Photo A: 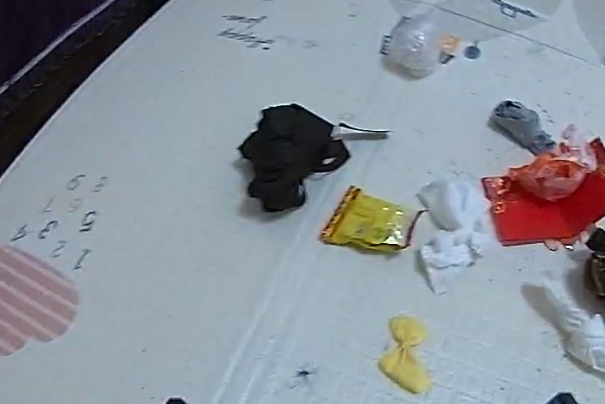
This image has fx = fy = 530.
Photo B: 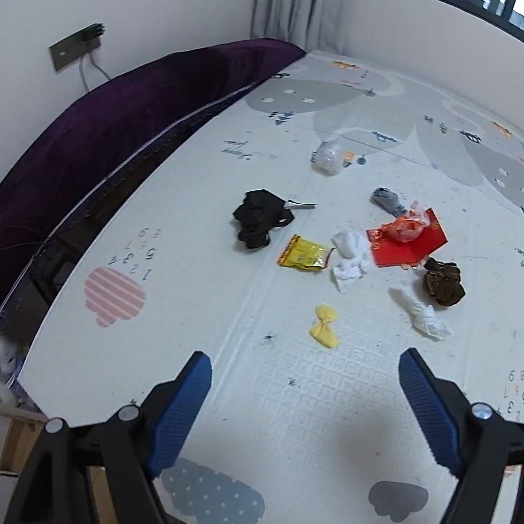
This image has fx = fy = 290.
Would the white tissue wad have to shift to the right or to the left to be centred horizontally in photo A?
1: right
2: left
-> 2
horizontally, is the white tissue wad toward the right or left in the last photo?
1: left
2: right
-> 2
